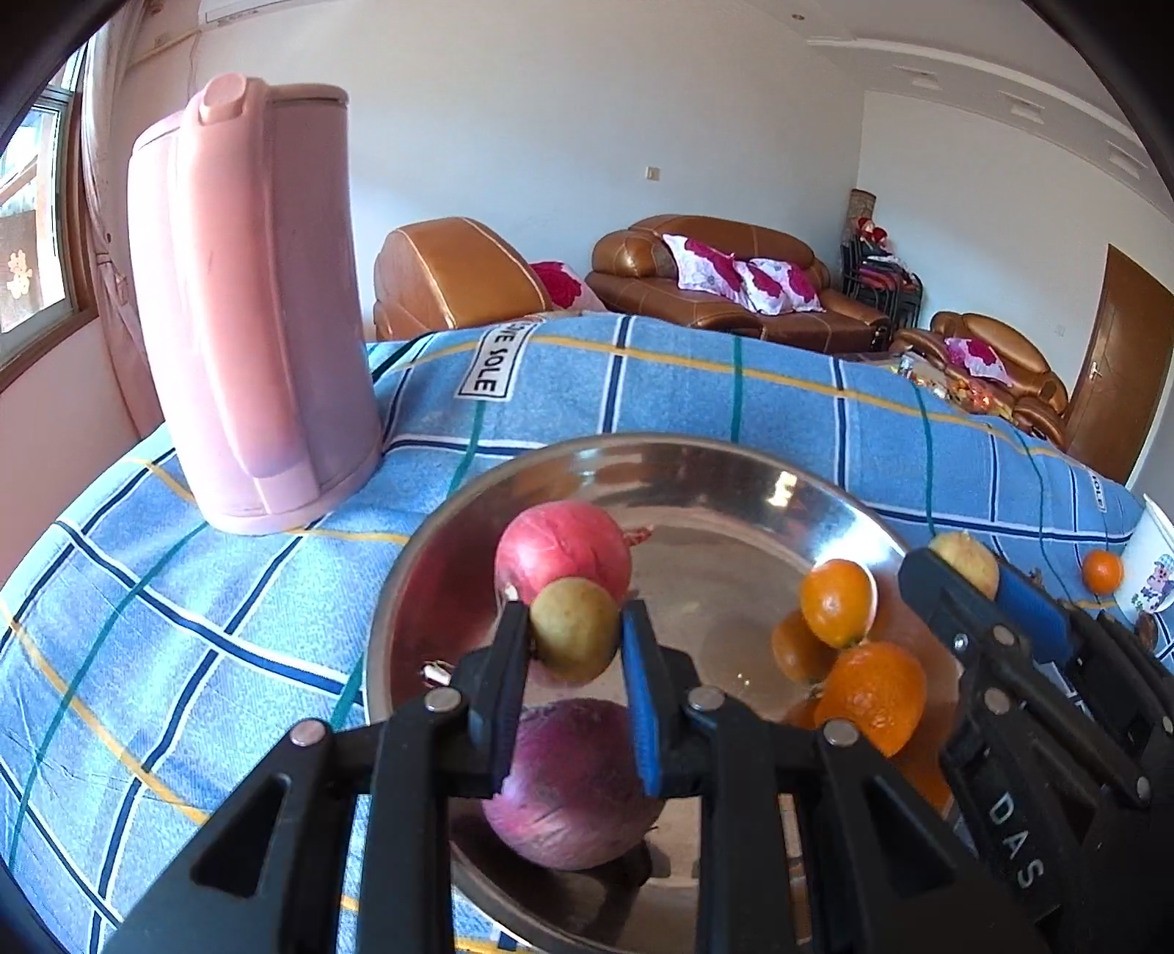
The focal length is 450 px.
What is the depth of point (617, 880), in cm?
9.8
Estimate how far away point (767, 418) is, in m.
0.265
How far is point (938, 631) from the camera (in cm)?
8.9
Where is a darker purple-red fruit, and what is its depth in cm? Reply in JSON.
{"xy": [580, 786], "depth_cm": 8.8}
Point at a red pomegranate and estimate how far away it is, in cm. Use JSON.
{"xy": [562, 547], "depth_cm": 15.0}
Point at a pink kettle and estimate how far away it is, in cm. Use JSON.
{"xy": [252, 314], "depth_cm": 10.8}
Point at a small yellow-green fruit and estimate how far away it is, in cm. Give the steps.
Location: (576, 638)
Opposite edges: (572, 578), (580, 684)
Size in the image = √((580 − 572)² + (684 − 578)²) = 106 px
Actual size ≈ 2.8 cm
Distance = focal length × actual size / size in the image = 450 × 2.8 / 106 = 11.9 cm
